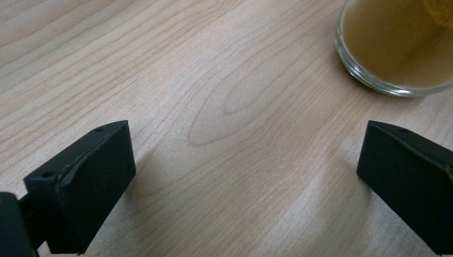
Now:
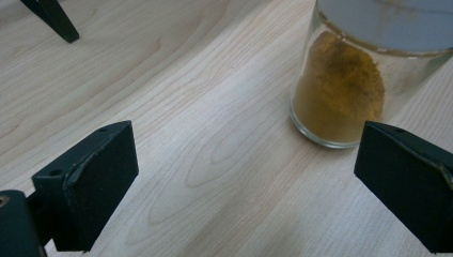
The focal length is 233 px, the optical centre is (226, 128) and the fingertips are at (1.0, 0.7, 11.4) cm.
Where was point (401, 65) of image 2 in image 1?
out of view
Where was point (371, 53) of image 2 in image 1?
out of view
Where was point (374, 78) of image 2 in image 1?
out of view
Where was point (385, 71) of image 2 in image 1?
out of view
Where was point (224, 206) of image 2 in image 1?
[244, 173]
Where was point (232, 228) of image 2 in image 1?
[256, 204]
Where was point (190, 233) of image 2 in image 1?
[197, 210]
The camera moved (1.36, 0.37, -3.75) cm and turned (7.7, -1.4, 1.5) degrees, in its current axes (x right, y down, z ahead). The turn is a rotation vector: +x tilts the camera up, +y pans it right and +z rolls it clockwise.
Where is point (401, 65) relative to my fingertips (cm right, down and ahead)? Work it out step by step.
In image 1: out of view, so can't triangulate
Depth ≈ 12.7 cm
Right of the camera = (x - centre x) × depth / focal length = (401 - 226) × 12.7 / 233 = 9.5 cm
Down from the camera = (y - centre y) × depth / focal length = (65 - 128) × 12.7 / 233 = -3.4 cm
From the fingertips = (right, down, depth) - fingertips = (9.5, -3.4, 12.7) - (1.0, 0.7, 11.4) = (8.5, -4.1, 1.3) cm
Between the fingers? no
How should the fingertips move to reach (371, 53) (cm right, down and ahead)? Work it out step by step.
In image 1: out of view, so can't triangulate
Depth ≈ 12.8 cm
Right of the camera = (x - centre x) × depth / focal length = (371 - 226) × 12.8 / 233 = 8.0 cm
Down from the camera = (y - centre y) × depth / focal length = (53 - 128) × 12.8 / 233 = -4.1 cm
From the fingertips = (right, down, depth) - fingertips = (8.0, -4.1, 12.8) - (1.0, 0.7, 11.4) = (7.0, -4.8, 1.4) cm
Between the fingers? no
